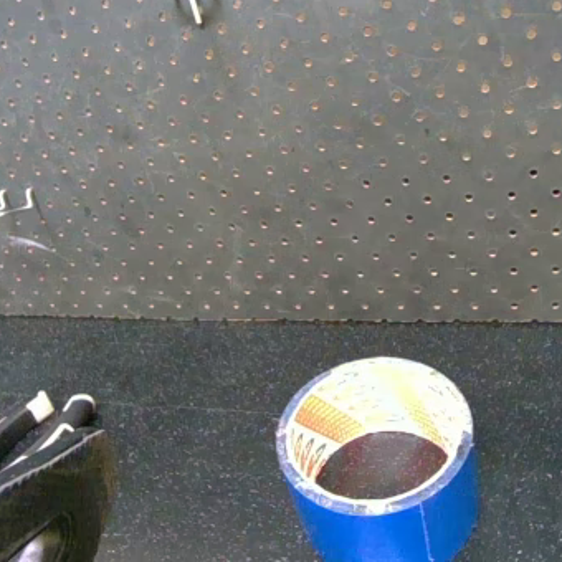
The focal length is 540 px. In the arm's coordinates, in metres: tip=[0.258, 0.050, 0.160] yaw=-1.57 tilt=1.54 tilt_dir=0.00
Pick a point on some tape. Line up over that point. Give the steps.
Tape: pixel (379, 453)
Where the gripper would land: below the picture
Gap right in the picture ~ -0.017 m
Gap up in the picture ~ 0.132 m
Picture right, in the arm's axes = (cos(yaw), sin(yaw)) = (cos(-1.57), sin(-1.57)) = (0.001, -1.000)
Picture up, in the arm's axes = (-sin(yaw), cos(yaw)) = (1.000, 0.001)
Move = gap right * picture right + gap up * picture up = -0.017 * (0.001, -1.000) + 0.132 * (1.000, 0.001) = (0.132, 0.017) m
Goal = tip + move = (0.258, 0.050) + (0.132, 0.017) = (0.390, 0.067) m
Length of the move = sqrt(0.132**2 + 0.017**2) = 0.133 m
Lined up before the move (within 0.02 m)? 0.133 >= 0.02, so no
